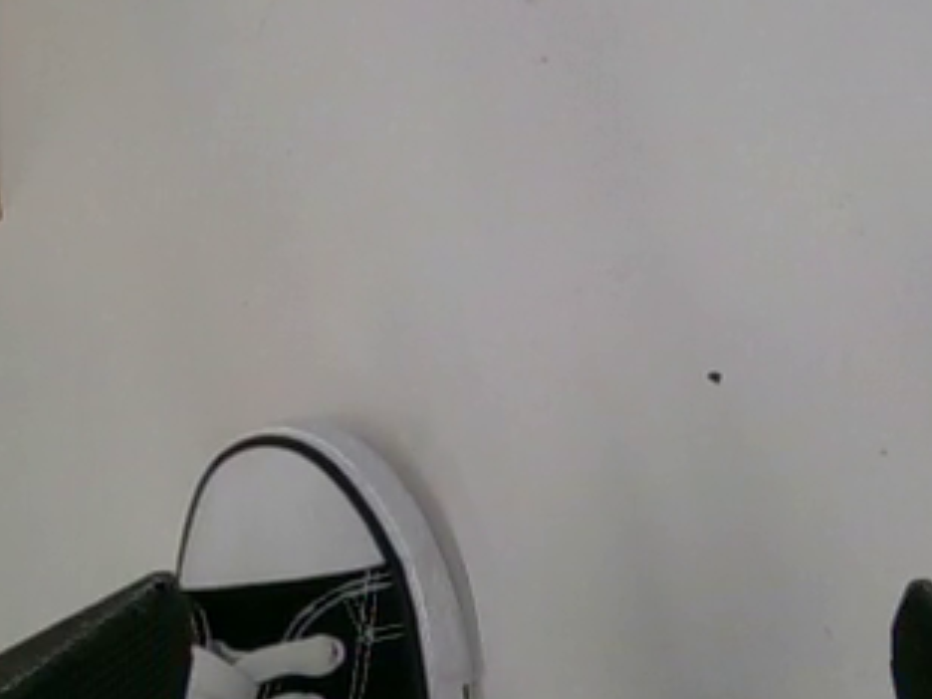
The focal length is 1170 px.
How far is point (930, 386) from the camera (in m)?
0.340
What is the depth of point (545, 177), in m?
0.399
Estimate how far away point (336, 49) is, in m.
0.444
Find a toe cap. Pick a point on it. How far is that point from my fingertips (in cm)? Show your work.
Where the fingertips would meet: pixel (535, 615), depth ≈ 14.9 cm
Toe cap: pixel (321, 530), depth ≈ 34.5 cm
Forward = object depth - fingertip depth = 34.5 - 14.9 = 19.6 cm
Right of the fingertips ≈ -6.7 cm
Down from the fingertips ≈ -0.1 cm
Total distance = sqrt(forward^2 + right^2 + down^2) = sqrt(19.6^2 + (-6.7)^2 + (-0.1)^2) = 20.7 cm
